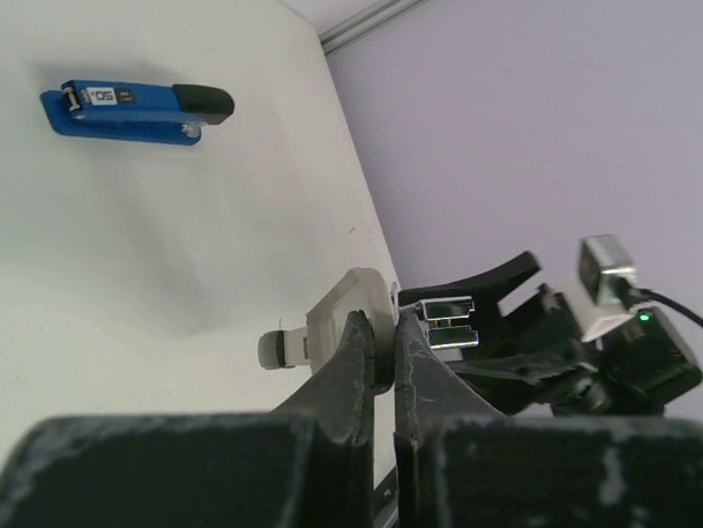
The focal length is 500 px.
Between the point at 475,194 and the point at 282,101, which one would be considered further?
the point at 475,194

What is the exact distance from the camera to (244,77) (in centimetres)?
62.4

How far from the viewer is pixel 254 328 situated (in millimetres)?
491

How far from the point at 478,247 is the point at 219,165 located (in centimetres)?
47.2

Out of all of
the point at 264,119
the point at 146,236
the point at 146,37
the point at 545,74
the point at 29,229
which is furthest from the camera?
the point at 545,74

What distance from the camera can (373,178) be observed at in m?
0.909

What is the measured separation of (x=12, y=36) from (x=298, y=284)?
33.2 centimetres

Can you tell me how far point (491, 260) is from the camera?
0.824 m

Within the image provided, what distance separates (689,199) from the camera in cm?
69.2

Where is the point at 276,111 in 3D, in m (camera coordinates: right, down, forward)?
(-0.097, -0.200, 0.665)

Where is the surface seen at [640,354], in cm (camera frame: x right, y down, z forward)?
(22.6, 7.1, 36.9)

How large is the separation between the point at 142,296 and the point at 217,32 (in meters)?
0.368

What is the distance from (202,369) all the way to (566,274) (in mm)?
589

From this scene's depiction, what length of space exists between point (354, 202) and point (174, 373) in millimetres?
460

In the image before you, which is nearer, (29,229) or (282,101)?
(29,229)

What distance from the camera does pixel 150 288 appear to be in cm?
40.3

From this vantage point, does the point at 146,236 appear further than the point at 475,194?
No

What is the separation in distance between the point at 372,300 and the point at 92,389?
0.279 meters

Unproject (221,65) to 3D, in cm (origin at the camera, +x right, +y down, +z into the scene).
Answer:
(-15.0, -23.0, 59.1)

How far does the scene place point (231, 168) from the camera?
0.543m

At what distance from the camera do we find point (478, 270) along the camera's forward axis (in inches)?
32.84

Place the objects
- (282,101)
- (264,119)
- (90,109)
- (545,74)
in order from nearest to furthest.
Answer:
(90,109), (264,119), (282,101), (545,74)

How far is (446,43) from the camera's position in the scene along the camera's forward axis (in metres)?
0.839
